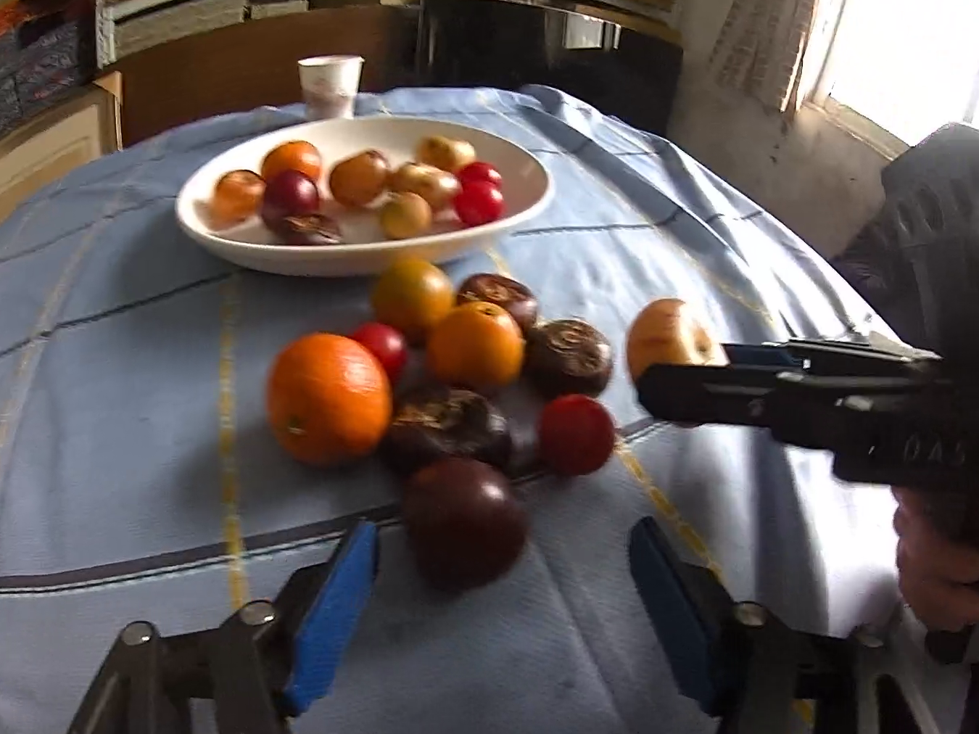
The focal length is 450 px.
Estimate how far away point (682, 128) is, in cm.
138.8
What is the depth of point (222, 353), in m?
0.183
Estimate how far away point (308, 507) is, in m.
0.147
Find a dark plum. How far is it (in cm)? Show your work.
Position in the image: (466, 520)
Edge pixels: (442, 458), (486, 584)
Apparent size = sqrt((486 - 442)**2 + (584 - 458)**2) = 133 px
True size ~ 3.9 cm
Depth = focal length * true size / apparent size = 450 * 3.9 / 133 = 13.2 cm
